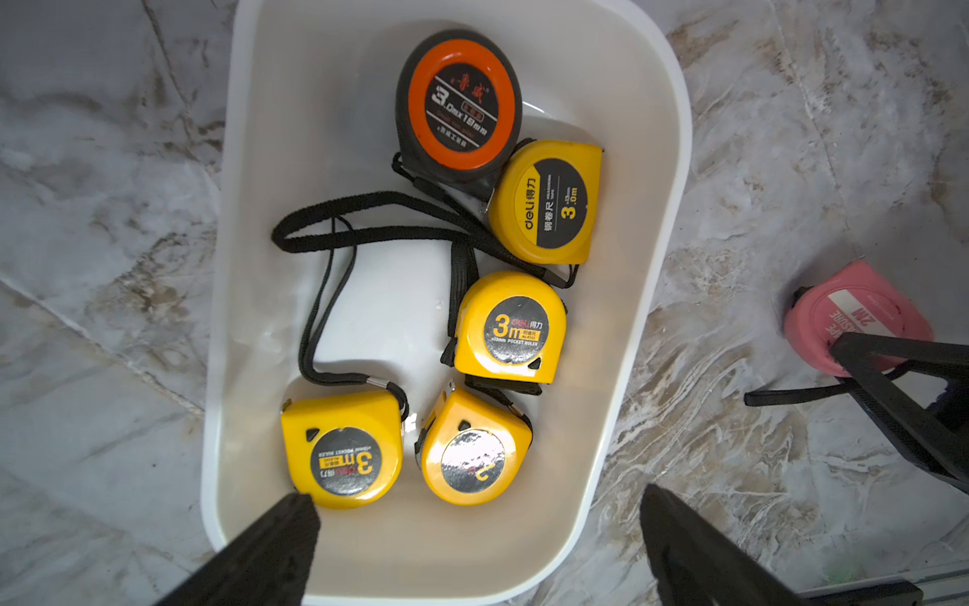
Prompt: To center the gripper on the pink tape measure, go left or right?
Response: right

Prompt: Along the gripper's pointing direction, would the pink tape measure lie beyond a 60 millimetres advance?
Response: yes

